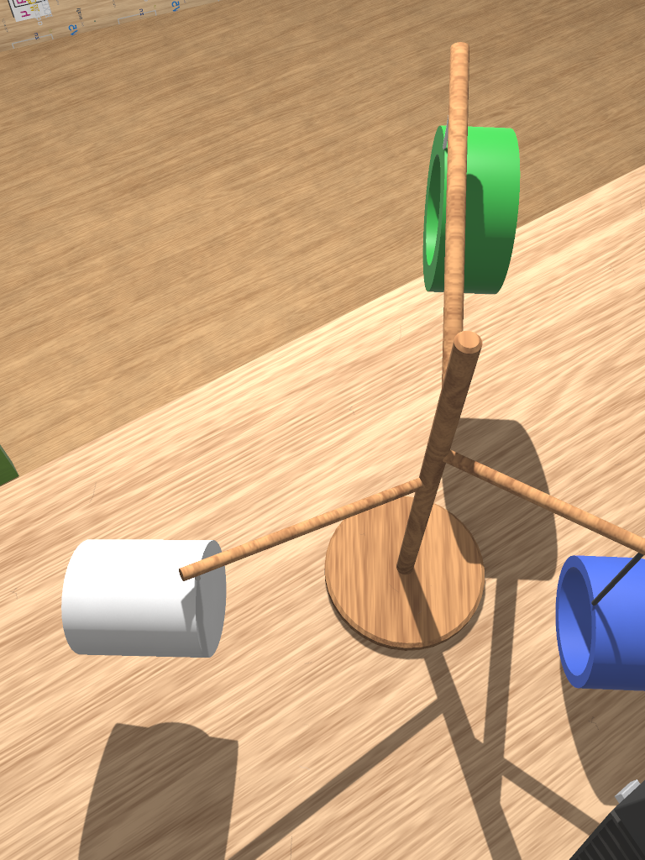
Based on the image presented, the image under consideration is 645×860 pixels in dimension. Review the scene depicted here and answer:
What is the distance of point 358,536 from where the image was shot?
0.67 metres

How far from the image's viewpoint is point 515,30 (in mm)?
2297

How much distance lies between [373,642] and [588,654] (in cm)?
16.4

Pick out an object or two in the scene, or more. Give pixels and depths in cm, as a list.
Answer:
- mug (143, 599): 46.2 cm

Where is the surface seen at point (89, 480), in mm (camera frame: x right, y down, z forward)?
(-211, 46, 712)

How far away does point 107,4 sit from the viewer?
2230mm

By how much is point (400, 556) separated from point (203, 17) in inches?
85.49

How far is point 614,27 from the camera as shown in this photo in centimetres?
231.2

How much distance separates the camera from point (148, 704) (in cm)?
61.3

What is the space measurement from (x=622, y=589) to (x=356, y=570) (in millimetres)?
215

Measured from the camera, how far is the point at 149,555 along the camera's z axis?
18.79 inches

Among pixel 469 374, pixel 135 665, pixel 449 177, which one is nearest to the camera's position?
pixel 469 374

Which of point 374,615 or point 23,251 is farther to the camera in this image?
point 23,251

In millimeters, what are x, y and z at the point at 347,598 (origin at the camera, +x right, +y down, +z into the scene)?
(20, 138, 644)

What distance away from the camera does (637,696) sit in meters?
0.62

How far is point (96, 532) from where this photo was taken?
686mm

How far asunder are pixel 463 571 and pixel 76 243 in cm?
148.8

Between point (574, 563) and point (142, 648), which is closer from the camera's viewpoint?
point (142, 648)
